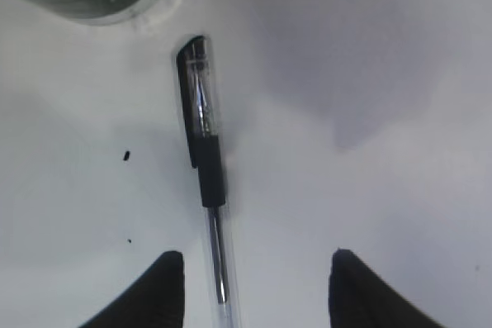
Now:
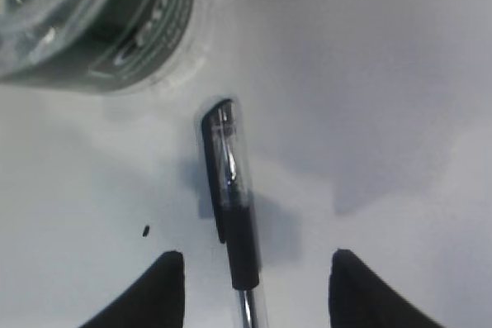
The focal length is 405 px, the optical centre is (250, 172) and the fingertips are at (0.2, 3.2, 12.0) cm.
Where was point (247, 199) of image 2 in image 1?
[216, 128]
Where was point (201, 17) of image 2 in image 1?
out of view
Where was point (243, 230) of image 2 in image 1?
[212, 156]
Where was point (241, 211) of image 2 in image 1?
[211, 138]
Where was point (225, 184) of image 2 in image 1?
[197, 114]
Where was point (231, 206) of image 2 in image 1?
[202, 133]
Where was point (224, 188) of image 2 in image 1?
[196, 117]
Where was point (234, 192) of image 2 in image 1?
[205, 122]
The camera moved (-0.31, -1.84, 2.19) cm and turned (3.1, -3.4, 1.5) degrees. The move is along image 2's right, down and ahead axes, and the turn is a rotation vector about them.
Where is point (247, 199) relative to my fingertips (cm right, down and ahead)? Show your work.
In image 1: (216, 128)
Lens distortion: small
Without the rotation = (216, 128) rotated by (-3.1, 3.4, -1.5) degrees = (239, 151)
Parallax in y = 151 - 199 = -48 px
Pixels from centre = 151 - 172 = -21 px
Depth = (focal length × move down - pixels from centre × move ahead) / parallax = (405 × (-1.84) - (-21) × 2.19) / (-48) = (-745.2 - (-45.99)) / (-48) = -699.21 / (-48) = 14.6 cm
Right of the camera = (x - centre x) × depth / focal length = (247 - 250) × 14.6 / 405 = -0.1 cm
Down from the camera = (y - centre y) × depth / focal length = (199 - 172) × 14.6 / 405 = 1.0 cm
From the fingertips = (right, down, depth) - fingertips = (-0.1, 1.0, 14.6) - (0.2, 3.2, 12.0) = (-0.3, -2.2, 2.6) cm
Is that point where the fingertips would close? no
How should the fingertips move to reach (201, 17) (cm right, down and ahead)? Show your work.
In image 1: out of view, so can't triangulate
Depth by eye ≈ 13.6 cm
Right of the camera = (x - centre x) × depth / focal length = (201 - 250) × 13.6 / 405 = -1.6 cm
Down from the camera = (y - centre y) × depth / focal length = (17 - 172) × 13.6 / 405 = -5.2 cm
From the fingertips = (right, down, depth) - fingertips = (-1.6, -5.2, 13.6) - (0.2, 3.2, 12.0) = (-1.8, -8.4, 1.6) cm
Is that point where the fingertips would close? no
